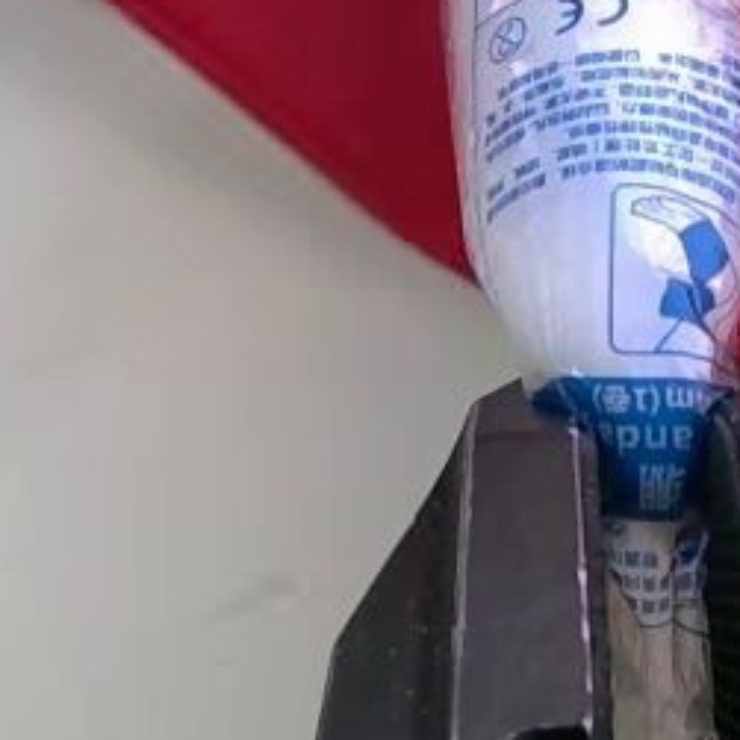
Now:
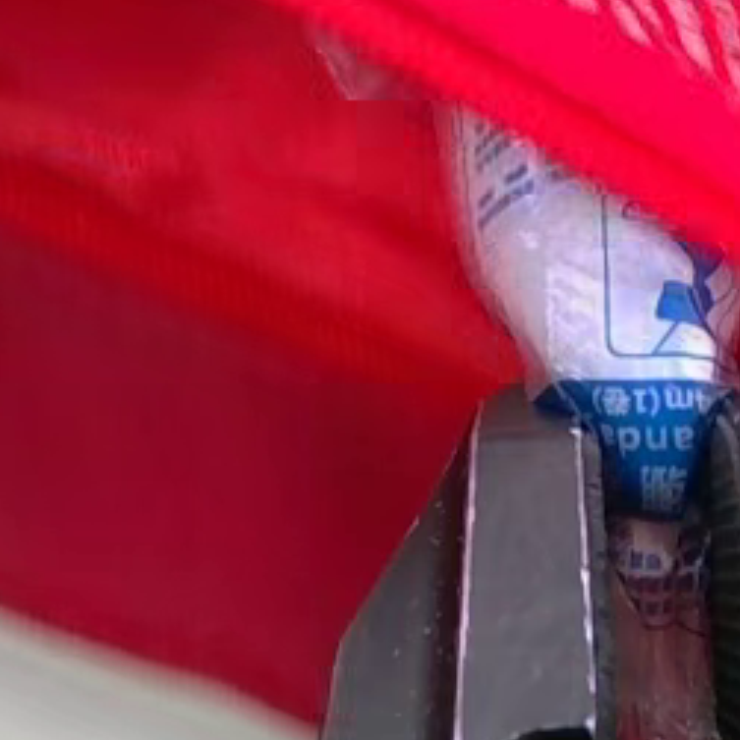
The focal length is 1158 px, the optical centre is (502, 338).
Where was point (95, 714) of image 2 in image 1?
hidden
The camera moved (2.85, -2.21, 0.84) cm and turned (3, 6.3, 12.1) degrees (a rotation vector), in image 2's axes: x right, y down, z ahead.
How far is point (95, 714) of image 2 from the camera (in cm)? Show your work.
Match in image 1: hidden, so can't triangulate
Depth by eye ≈ 10.9 cm
